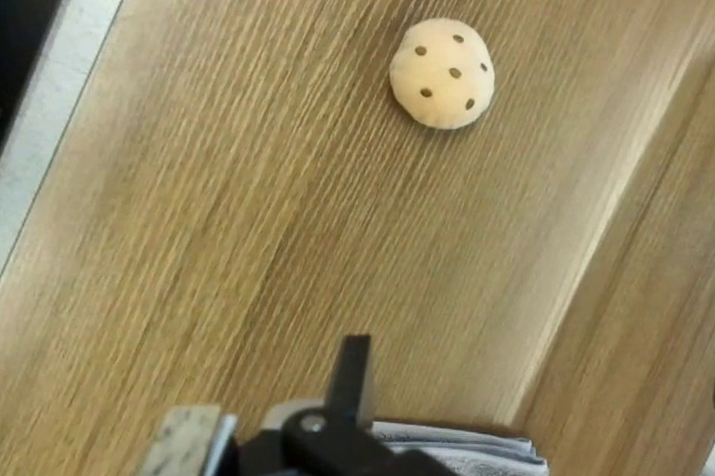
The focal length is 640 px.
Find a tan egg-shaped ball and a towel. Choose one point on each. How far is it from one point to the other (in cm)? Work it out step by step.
Tan egg-shaped ball: pixel (443, 70), depth ≈ 29.9 cm
Towel: pixel (497, 461), depth ≈ 39.6 cm
Difference across the image ≈ 21.3 cm
Depth difference = 39.6 − 29.9 = 9.7 cm
Distance = √(difference across the image² + depth difference²) = √(21.3² + 9.7²) = 23.4 cm
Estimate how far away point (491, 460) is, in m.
0.394
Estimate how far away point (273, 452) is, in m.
0.113
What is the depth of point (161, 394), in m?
0.323
